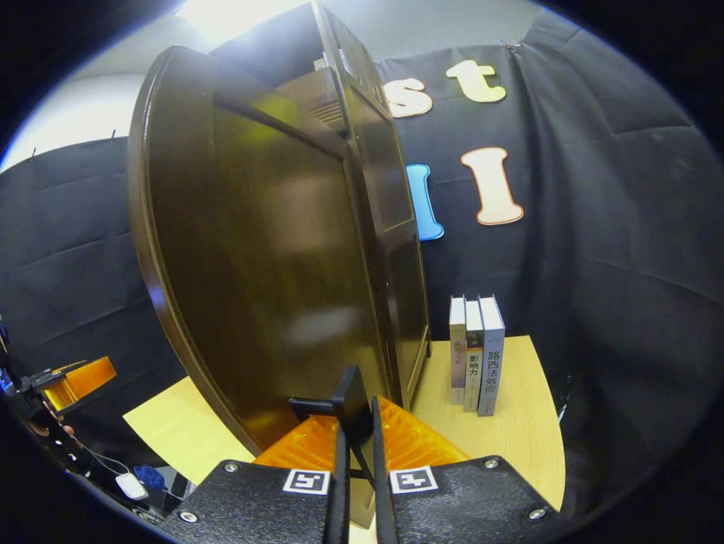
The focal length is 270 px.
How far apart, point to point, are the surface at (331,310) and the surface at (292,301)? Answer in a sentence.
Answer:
As the crow flies, the surface at (331,310) to the surface at (292,301) is 5.5 cm.
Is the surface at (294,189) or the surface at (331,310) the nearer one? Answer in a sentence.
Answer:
Comparing the surface at (294,189) and the surface at (331,310), the smaller distance from the camera belongs to the surface at (294,189).
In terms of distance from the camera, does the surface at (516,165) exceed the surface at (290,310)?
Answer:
yep
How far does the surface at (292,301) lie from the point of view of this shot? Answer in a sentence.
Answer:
The surface at (292,301) lies at roughly 14.2 cm from the camera.
